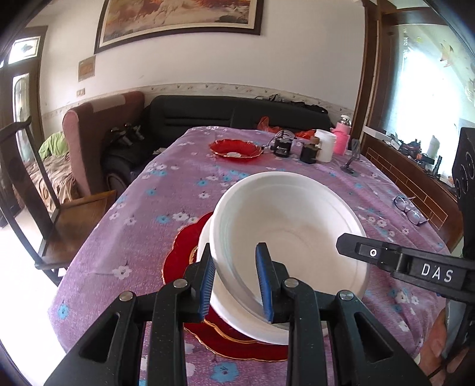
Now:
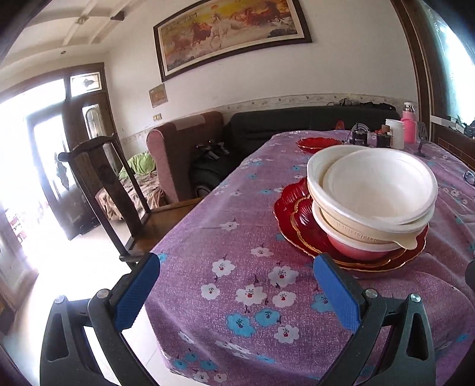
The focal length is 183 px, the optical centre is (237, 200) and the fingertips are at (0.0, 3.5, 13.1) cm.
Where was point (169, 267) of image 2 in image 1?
[73, 325]
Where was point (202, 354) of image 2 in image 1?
out of view
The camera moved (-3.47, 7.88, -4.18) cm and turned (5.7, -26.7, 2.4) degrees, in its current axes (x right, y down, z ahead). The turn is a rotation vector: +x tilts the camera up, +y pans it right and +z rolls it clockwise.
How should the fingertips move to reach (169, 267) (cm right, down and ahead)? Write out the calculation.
Same point in image 1: (73, 325)
Lens distortion: too large to triangulate
Depth by eye ~ 20.2 cm
Right of the camera ~ -8.3 cm
Down from the camera ~ 8.3 cm
From the fingertips = (right, down, depth) - fingertips = (-8.3, 8.3, 20.2) - (0.0, 3.5, 13.1) = (-8.3, 4.8, 7.1) cm
If I closed now, would that point be between the fingertips? no
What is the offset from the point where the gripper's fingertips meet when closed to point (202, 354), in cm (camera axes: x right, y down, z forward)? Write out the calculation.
Same point in image 1: out of view, so can't triangulate
Depth by eye ~ 14.1 cm
Right of the camera ~ -3.7 cm
Down from the camera ~ 16.4 cm
From the fingertips = (right, down, depth) - fingertips = (-3.7, 16.4, 14.1) - (0.0, 3.5, 13.1) = (-3.7, 12.9, 1.0) cm
If I closed now, would that point be between the fingertips? no
